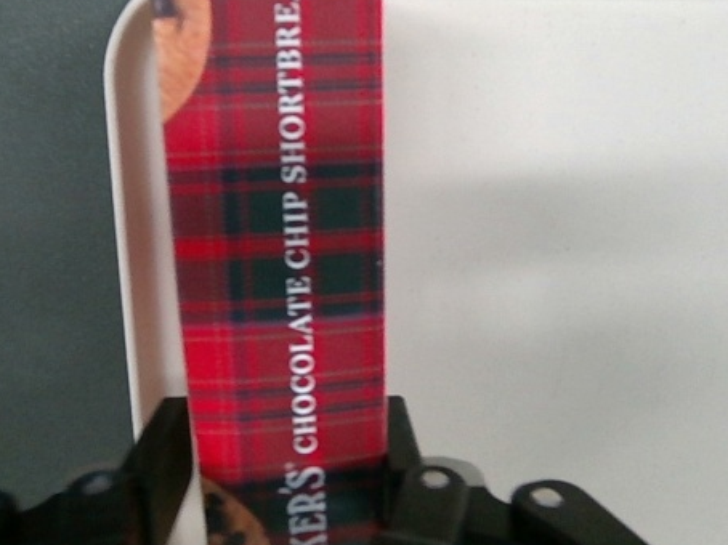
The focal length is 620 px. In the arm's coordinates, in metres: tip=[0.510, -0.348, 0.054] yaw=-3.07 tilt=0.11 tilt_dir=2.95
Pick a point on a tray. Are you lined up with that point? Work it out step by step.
Tray: pixel (608, 133)
Going straight down, the gripper lands at: (276, 417)
Gap right in the image ≈ 0.114 m
Gap up in the image ≈ 0.069 m
Image right, in the arm's axes = (cos(yaw), sin(yaw)) = (cos(-3.07), sin(-3.07)) = (-0.997, -0.072)
Image up, in the arm's axes = (-sin(yaw), cos(yaw)) = (0.072, -0.997)
Move = gap right * image right + gap up * image up = 0.114 * (-0.997, -0.072) + 0.069 * (0.072, -0.997) = (-0.109, -0.077) m
Goal = tip + move = (0.510, -0.348) + (-0.109, -0.077) = (0.401, -0.425) m
Distance to move = sqrt((-0.109)^2 + (-0.077)^2) = 0.133 m
Lined up (within 0.02 m)? 0.133 >= 0.02, so no
